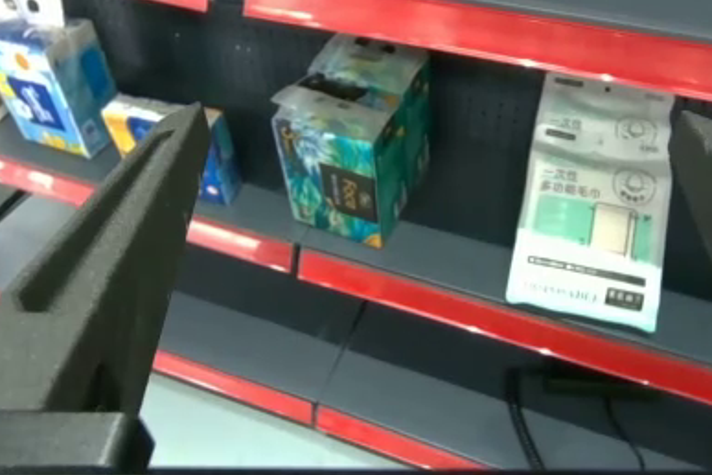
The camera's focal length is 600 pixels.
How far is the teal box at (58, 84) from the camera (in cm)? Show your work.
True size ≈ 19.3 cm
Edge pixels: (27, 22), (93, 154)
Apparent size = sqrt((93 - 27)^2 + (154 - 22)^2) = 148 px
Distance from the camera = focal length * true size / apparent size = 600 * 19.3 / 148 = 78.2 cm
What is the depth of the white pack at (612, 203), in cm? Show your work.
True size ≈ 16.5 cm
Edge pixels: (526, 189), (667, 213)
Apparent size = sqrt((667 - 526)^2 + (213 - 189)^2) = 143 px
Distance from the camera = focal length * true size / apparent size = 600 * 16.5 / 143 = 69.2 cm
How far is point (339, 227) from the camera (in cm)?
76.1
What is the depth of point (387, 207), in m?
0.740
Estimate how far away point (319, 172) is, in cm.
70.8
